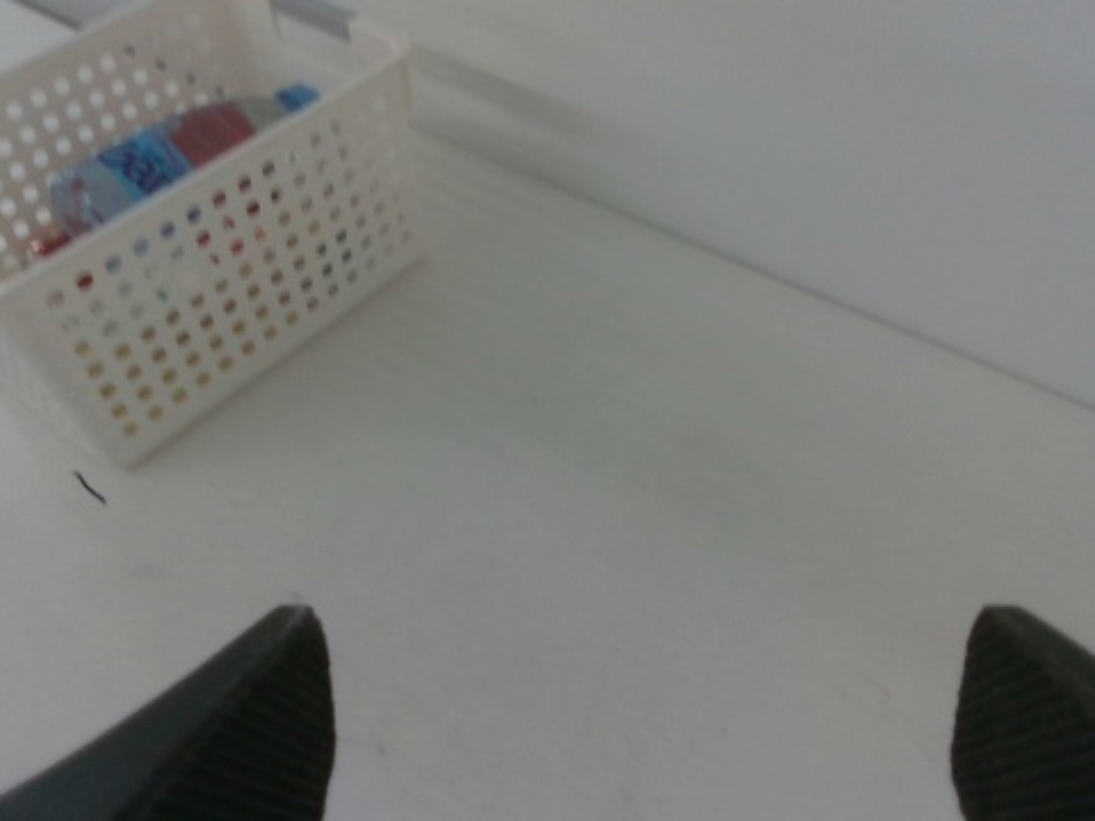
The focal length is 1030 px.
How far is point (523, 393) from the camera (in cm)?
58.5
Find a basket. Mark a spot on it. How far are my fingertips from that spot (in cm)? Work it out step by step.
Where the fingertips would meet: pixel (646, 685), depth ~ 11.9 cm
Basket: pixel (124, 329), depth ~ 49.8 cm
Forward = object depth - fingertip depth = 49.8 - 11.9 = 37.9 cm
Right of the fingertips ~ -23.0 cm
Down from the fingertips ~ -7.0 cm
Straight-line distance = sqrt(forward**2 + right**2 + down**2) = sqrt(37.9**2 + (-23.0)**2 + (-7.0)**2) = 44.9 cm
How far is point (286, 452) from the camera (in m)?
0.563
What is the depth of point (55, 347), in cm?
47.2
